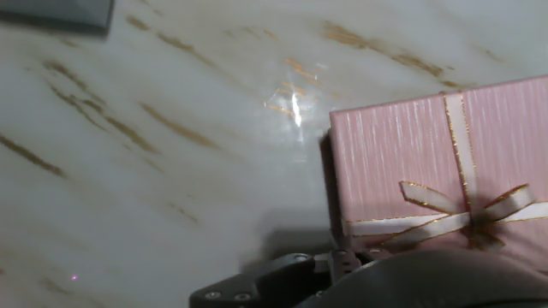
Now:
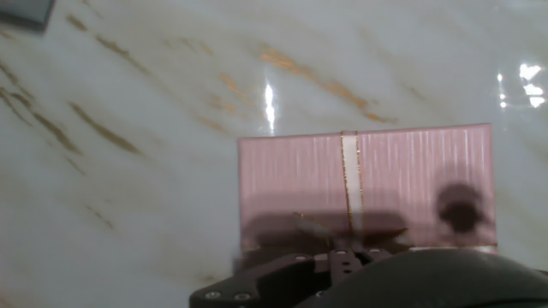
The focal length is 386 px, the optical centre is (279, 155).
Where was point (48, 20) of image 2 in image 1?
[110, 24]
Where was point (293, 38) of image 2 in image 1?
[356, 12]
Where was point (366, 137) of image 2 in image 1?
[471, 94]
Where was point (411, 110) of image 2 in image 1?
[488, 72]
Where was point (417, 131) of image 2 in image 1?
[525, 81]
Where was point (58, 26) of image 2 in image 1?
[120, 29]
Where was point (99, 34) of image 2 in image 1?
[162, 32]
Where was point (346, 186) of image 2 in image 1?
[455, 148]
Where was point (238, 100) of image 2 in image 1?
[307, 82]
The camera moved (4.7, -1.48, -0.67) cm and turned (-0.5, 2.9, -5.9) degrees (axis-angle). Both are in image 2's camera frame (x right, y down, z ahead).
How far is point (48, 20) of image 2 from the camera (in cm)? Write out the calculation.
Match in image 1: (110, 24)
Lens distortion: small
Corrected for the turn = (110, 24) rotated by (0.5, -2.9, 5.9) degrees = (101, -1)
Shift in x = 101 − 48 = 53 px
Pixels from centre = 101 − 279 = -178 px
Depth = (focal length × move right − pixels from centre × move ahead) / shift = (386 × 4.7 − (-178) × (-0.67)) / 53 = (1814.2 − 119.26) / 53 = 1694.94 / 53 = 32.0 cm
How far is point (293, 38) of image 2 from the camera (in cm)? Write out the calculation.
Match in image 1: (356, 12)
Lens distortion: small
Corrected for the turn = (356, 12) rotated by (0.5, -2.9, 5.9) degrees = (350, 17)
Shift in x = 350 − 293 = 57 px
Pixels from centre = 350 − 279 = 71 px
Depth = (focal length × move right − pixels from centre × move ahead) / shift = (386 × 4.7 − 71 × (-0.67)) / 57 = (1814.2 − (-47.57)) / 57 = 1861.77 / 57 = 32.7 cm
